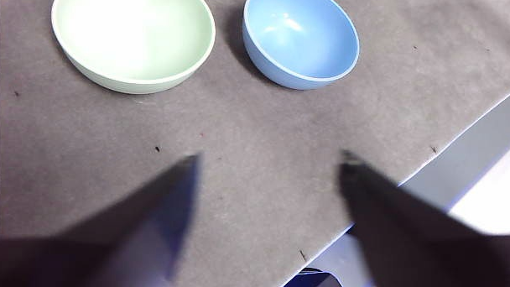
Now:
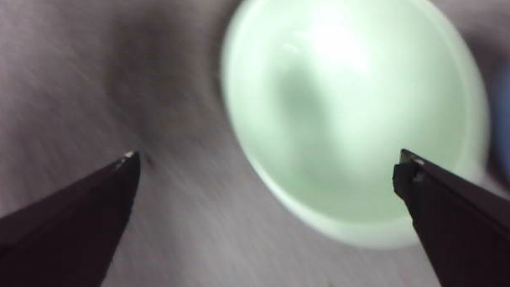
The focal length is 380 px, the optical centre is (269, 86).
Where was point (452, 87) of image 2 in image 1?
[206, 21]
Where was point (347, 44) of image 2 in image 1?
[146, 15]
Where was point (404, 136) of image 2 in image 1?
[188, 56]
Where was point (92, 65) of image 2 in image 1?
out of view
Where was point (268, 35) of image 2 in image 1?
[84, 10]
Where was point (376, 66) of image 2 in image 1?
[167, 25]
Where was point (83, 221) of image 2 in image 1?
on the gripper
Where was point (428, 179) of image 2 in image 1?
on the gripper
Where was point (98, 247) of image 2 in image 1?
on the gripper
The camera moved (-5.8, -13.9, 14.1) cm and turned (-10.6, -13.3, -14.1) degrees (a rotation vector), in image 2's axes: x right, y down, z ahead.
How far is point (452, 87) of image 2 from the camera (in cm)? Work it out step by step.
In image 1: (206, 21)
Lens distortion: small
Without the rotation = (206, 21) rotated by (10.6, 13.3, 14.1) degrees = (321, -57)
Shift in y = -57 - 87 = -144 px
Pixels from centre = -57 - 86 = -143 px
Depth = (focal length · move down - pixels from centre · move ahead) / shift = (380 · (-13.9) - (-143) · 14.1) / (-144) = (-5282 - (-2016.3)) / (-144) = -3265.7 / (-144) = 22.7 cm
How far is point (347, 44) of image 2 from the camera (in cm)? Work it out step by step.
In image 1: (146, 15)
Lens distortion: small
Without the rotation = (146, 15) rotated by (10.6, 13.3, 14.1) degrees = (263, -74)
Shift in y = -74 - 44 = -118 px
Pixels from centre = -74 - 86 = -160 px
Depth = (focal length · move down - pixels from centre · move ahead) / shift = (380 · (-13.9) - (-160) · 14.1) / (-118) = (-5282 - (-2256)) / (-118) = -3026 / (-118) = 25.6 cm
